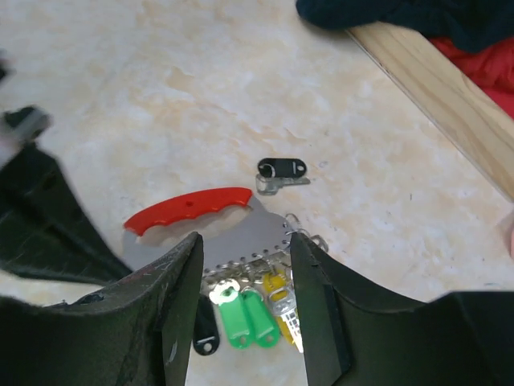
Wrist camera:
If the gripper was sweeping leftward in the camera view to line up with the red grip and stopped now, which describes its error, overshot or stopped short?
stopped short
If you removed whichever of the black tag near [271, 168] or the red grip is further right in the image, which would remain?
the red grip
